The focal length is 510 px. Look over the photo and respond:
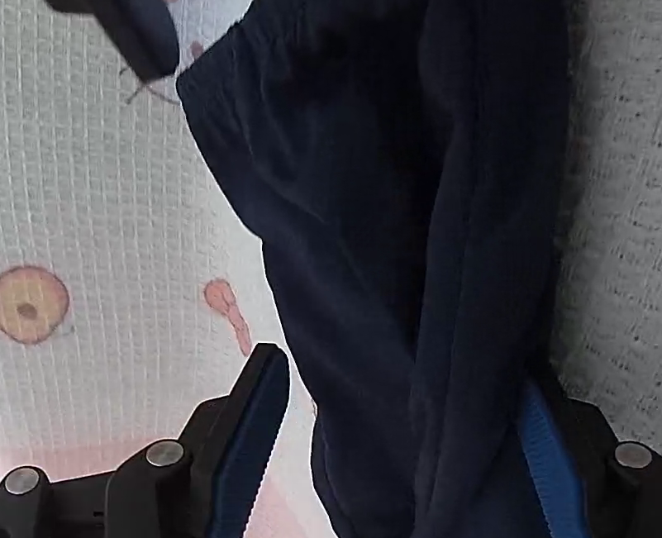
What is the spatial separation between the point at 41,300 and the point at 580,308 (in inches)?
12.74

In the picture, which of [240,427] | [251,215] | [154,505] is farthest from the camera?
[251,215]

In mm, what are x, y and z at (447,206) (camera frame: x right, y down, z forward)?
(22, -12, 96)

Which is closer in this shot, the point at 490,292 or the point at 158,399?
the point at 490,292

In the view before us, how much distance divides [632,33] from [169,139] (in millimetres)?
266

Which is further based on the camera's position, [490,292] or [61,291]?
[61,291]

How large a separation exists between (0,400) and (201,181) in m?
0.24

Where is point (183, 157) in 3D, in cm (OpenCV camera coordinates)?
(-9.2, -6.6, 30.0)

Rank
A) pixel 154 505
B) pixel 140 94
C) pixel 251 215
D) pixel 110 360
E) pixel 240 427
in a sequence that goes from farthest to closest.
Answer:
pixel 110 360
pixel 140 94
pixel 251 215
pixel 240 427
pixel 154 505

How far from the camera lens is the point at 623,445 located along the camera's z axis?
0.07m

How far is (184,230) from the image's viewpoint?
329 mm

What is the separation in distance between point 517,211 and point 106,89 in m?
0.25

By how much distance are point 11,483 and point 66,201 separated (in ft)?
0.83

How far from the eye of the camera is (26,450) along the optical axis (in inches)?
14.78

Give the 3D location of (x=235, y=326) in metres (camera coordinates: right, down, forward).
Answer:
(-0.068, 0.041, 0.359)

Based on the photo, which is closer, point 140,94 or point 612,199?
point 612,199

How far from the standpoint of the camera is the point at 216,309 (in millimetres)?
367

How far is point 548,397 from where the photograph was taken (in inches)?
3.56

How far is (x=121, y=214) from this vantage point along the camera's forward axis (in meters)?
0.30

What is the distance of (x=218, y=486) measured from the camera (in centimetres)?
7.4

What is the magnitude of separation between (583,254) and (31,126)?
281 millimetres

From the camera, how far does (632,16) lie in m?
0.07

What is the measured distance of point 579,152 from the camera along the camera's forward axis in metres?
0.10
